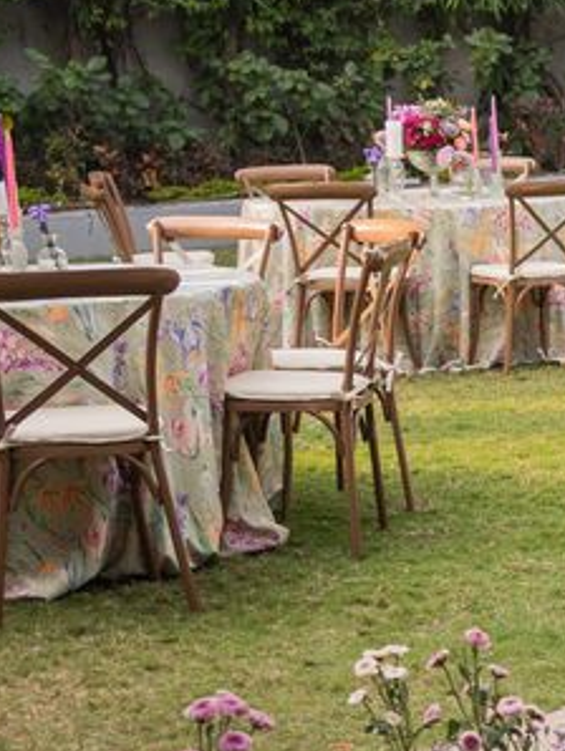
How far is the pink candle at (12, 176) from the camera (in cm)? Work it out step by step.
Opposite edges: (8, 118), (15, 233)
Real size ≈ 32.6 cm
Size in the image = √((15 - 8)² + (233 - 118)²) = 115 px
Focal length ≈ 2240 px
Depth = focal length × real size / size in the image = 2240 × 32.6 / 115 = 635.0 cm
